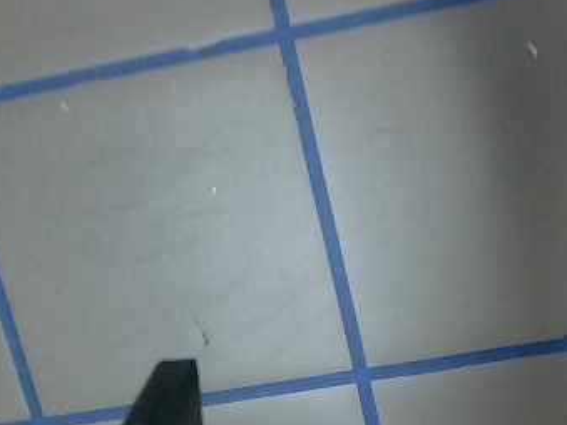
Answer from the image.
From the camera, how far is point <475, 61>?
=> 46.9 cm.
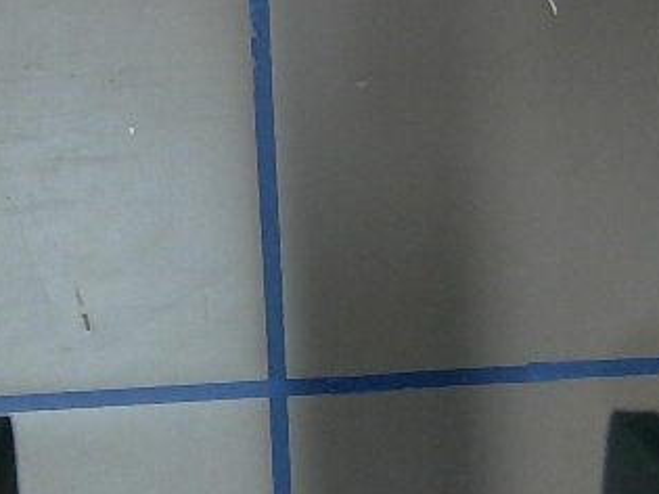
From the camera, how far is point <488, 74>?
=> 50.8 cm.
